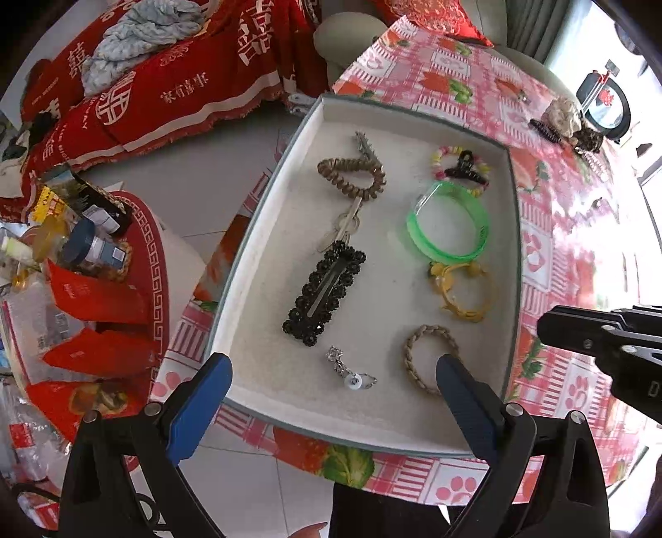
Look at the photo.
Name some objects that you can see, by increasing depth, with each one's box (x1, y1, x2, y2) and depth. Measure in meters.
- white shallow tray: [207, 95, 520, 456]; 0.171 m
- brown braided bracelet: [403, 325, 459, 396]; 0.180 m
- yellow hair tie: [429, 260, 494, 323]; 0.185 m
- black beaded hair clip: [282, 240, 366, 346]; 0.186 m
- brown braided bracelet: [317, 158, 386, 202]; 0.200 m
- green plastic bracelet: [406, 182, 489, 265]; 0.202 m
- black beaded hair clip: [444, 150, 489, 188]; 0.206 m
- colorful beaded bracelet: [432, 146, 491, 197]; 0.217 m

